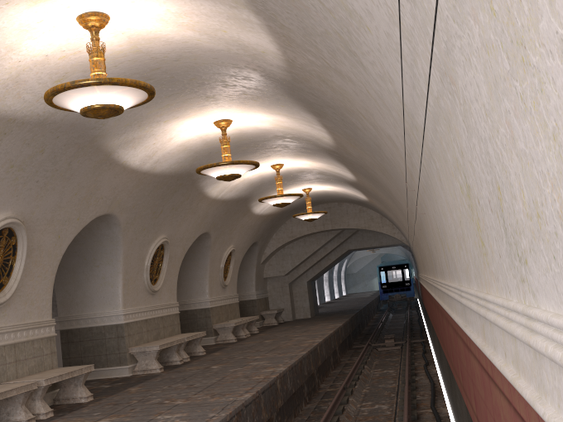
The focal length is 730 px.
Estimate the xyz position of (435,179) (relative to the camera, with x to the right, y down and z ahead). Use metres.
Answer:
(0.86, -0.17, 4.12)

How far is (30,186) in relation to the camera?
9.47 m

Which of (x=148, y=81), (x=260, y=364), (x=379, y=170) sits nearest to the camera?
(x=148, y=81)

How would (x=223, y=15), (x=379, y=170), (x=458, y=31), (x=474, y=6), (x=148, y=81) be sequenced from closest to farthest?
1. (x=474, y=6)
2. (x=458, y=31)
3. (x=223, y=15)
4. (x=148, y=81)
5. (x=379, y=170)

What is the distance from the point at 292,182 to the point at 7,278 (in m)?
10.6

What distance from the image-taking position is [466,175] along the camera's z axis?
259 cm

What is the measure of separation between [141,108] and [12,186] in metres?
1.98

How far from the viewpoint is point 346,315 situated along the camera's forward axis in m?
26.5

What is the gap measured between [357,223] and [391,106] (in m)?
20.9

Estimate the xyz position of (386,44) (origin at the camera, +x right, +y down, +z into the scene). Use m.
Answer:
(0.47, -0.75, 3.35)

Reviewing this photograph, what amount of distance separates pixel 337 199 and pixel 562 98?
2352 cm

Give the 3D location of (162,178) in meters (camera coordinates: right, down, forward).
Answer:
(-2.14, -0.59, 13.17)

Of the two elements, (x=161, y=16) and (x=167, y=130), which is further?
(x=167, y=130)

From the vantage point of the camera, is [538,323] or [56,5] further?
[56,5]

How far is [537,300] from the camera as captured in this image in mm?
1703

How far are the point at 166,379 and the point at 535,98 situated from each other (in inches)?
457

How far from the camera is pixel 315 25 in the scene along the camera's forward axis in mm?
4982

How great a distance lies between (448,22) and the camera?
187 cm

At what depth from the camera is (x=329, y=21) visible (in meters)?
4.48

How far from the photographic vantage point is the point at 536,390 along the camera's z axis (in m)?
1.84

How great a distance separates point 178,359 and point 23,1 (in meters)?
9.68

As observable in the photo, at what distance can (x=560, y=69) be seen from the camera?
1.06m
